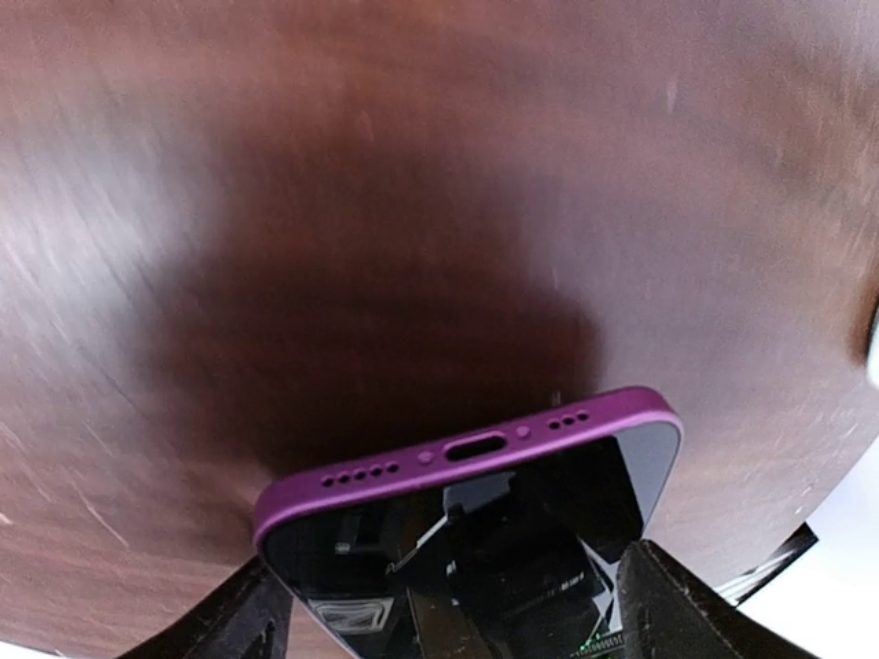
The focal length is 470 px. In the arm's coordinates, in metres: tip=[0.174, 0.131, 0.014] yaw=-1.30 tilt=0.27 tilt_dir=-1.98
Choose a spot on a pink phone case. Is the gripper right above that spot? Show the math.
Pink phone case: pixel (407, 470)
Going straight down, the gripper lands at: (454, 575)
Error right in the image ≈ -0.007 m
Error up in the image ≈ 0.043 m
Image right, in the arm's axes = (cos(yaw), sin(yaw)) = (cos(-1.30), sin(-1.30)) = (0.267, -0.964)
Image up, in the arm's axes = (-sin(yaw), cos(yaw)) = (0.964, 0.267)
Move = error right × image right + error up × image up = -0.007 × (0.267, -0.964) + 0.043 × (0.964, 0.267) = (0.040, 0.018) m
Goal = tip + move = (0.174, 0.131) + (0.040, 0.018) = (0.214, 0.149) m
Length of the move = √(0.040² + 0.018²) = 0.044 m
Lined up (within 0.02 m)? 0.044 ≥ 0.02, so no
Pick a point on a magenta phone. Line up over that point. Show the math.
Magenta phone: pixel (474, 542)
Going straight down, the gripper lands at: (454, 575)
Error right in the image ≈ 0.002 m
Error up in the image ≈ 0.026 m
Image right, in the arm's axes = (cos(yaw), sin(yaw)) = (cos(-1.30), sin(-1.30)) = (0.267, -0.964)
Image up, in the arm's axes = (-sin(yaw), cos(yaw)) = (0.964, 0.267)
Move = error right × image right + error up × image up = 0.002 × (0.267, -0.964) + 0.026 × (0.964, 0.267) = (0.026, 0.005) m
Goal = tip + move = (0.174, 0.131) + (0.026, 0.005) = (0.200, 0.136) m
Length of the move = √(0.026² + 0.005²) = 0.026 m
Lined up before the move (within 0.02 m)? 0.026 ≥ 0.02, so no
